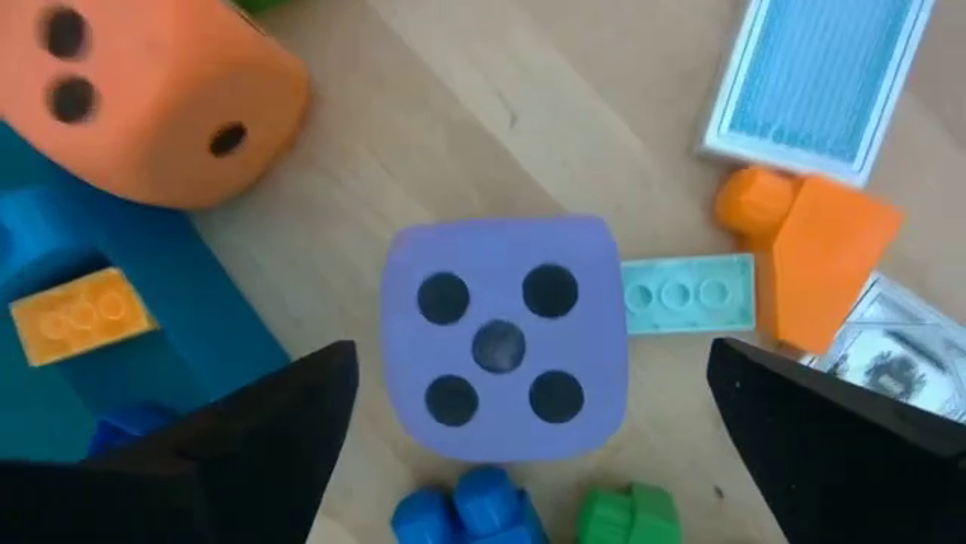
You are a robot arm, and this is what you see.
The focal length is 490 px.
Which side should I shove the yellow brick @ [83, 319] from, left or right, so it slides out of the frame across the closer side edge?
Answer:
right
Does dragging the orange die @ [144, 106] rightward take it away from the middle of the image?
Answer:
no
